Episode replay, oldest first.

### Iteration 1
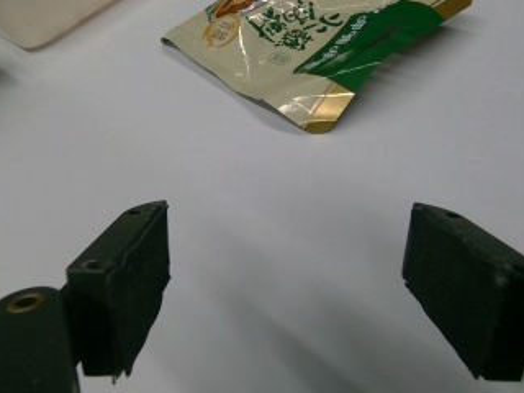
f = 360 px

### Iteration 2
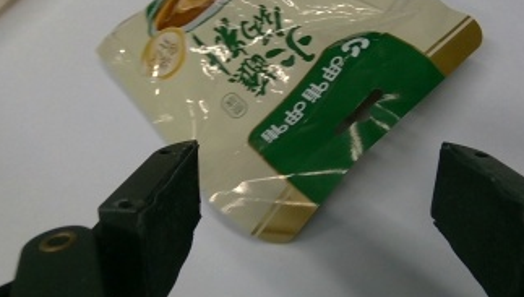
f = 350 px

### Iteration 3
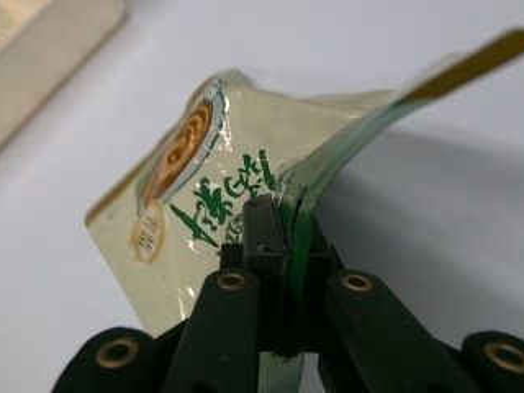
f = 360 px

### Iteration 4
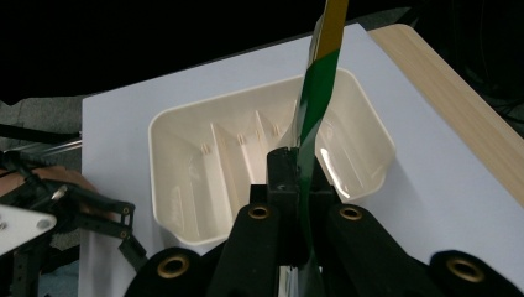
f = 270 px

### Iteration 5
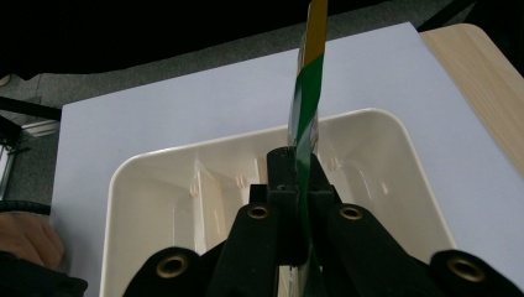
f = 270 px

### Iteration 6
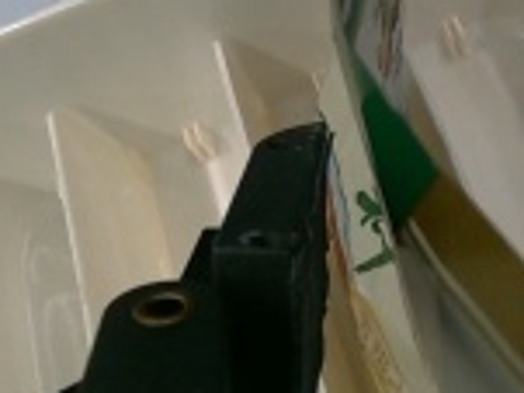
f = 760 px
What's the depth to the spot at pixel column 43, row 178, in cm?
~28.3cm
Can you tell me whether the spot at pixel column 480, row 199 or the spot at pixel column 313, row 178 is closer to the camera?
the spot at pixel column 313, row 178
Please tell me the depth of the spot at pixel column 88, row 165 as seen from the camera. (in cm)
~24.6cm
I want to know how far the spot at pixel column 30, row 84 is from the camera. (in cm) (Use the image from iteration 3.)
~24.7cm
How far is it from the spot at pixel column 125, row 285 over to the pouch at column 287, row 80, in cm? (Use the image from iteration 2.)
~11.5cm
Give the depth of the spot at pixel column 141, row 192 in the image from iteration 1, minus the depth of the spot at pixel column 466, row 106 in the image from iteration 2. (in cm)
4.4cm
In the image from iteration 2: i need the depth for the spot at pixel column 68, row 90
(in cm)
~21.8cm
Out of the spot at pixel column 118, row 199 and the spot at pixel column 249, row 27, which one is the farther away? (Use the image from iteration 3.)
the spot at pixel column 249, row 27
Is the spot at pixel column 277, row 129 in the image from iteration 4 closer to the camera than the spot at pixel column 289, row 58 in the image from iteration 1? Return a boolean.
false
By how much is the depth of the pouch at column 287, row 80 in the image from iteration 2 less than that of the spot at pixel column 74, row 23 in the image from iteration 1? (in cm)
16.0cm
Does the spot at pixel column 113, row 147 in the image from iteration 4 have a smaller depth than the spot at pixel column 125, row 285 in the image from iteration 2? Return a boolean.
false
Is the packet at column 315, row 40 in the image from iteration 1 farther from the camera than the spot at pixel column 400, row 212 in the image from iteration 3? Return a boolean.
true
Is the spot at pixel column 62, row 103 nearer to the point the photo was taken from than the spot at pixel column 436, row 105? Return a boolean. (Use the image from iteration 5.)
false
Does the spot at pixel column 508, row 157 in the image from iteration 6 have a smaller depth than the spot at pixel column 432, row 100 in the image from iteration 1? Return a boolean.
false
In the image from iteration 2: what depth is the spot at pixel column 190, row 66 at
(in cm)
~18.1cm
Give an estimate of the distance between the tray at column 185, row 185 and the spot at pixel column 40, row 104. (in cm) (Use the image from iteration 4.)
~151.0cm
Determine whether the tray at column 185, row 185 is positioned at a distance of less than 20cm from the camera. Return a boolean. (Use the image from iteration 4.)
false
